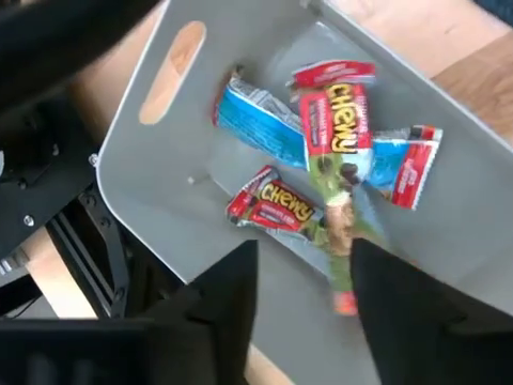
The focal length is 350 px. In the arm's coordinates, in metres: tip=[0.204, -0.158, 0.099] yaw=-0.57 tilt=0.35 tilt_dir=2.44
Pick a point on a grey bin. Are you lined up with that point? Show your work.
Grey bin: pixel (486, 215)
Spot straight below the gripper: (342, 197)
Gap right in the image ≈ 0.072 m
Gap up in the image ≈ -0.014 m
Image right, in the arm's axes = (cos(yaw), sin(yaw)) = (cos(-0.57), sin(-0.57)) = (0.842, -0.540)
Image up, in the arm's axes = (-sin(yaw), cos(yaw)) = (0.540, 0.842)
Move = gap right × image right + gap up × image up = 0.072 × (0.842, -0.540) + (-0.014) × (0.540, 0.842) = (0.053, -0.051) m
Target = tip + move = (0.204, -0.158) + (0.053, -0.051) = (0.257, -0.209) m
Distance to move = √(0.053² + (-0.051)²) = 0.074 m
Lined up (within 0.02 m)? 0.074 ≥ 0.02, so no
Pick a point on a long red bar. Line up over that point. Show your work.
Long red bar: pixel (337, 129)
Spot straight below the gripper: (342, 197)
Gap right in the image ≈ -0.004 m
Gap up in the image ≈ 0.032 m
Image right, in the arm's axes = (cos(yaw), sin(yaw)) = (cos(-0.57), sin(-0.57)) = (0.842, -0.540)
Image up, in the arm's axes = (-sin(yaw), cos(yaw)) = (0.540, 0.842)
Move = gap right × image right + gap up × image up = -0.004 × (0.842, -0.540) + 0.032 × (0.540, 0.842) = (0.014, 0.029) m
Target = tip + move = (0.204, -0.158) + (0.014, 0.029) = (0.218, -0.129) m
Distance to move = √(0.014² + 0.029²) = 0.032 m
Lined up before moving (within 0.02 m)? 0.032 ≥ 0.02, so no
